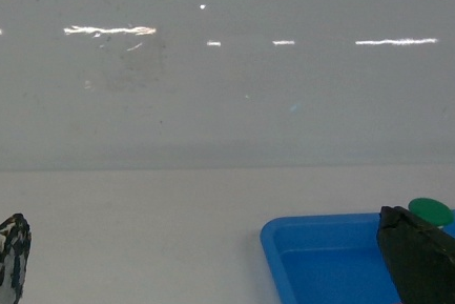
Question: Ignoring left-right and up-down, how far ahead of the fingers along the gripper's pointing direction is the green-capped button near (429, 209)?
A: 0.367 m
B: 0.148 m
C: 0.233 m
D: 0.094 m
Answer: C

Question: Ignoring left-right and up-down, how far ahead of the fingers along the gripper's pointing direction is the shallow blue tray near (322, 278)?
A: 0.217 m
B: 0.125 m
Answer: A

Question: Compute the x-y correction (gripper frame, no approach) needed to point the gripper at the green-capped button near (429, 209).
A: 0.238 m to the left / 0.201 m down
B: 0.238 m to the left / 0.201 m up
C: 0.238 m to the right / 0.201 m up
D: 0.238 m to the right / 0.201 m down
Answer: D

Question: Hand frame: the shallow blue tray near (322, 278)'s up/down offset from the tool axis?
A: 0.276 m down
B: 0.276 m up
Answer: A

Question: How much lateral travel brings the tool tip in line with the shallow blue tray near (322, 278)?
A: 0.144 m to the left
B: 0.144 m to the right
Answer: B

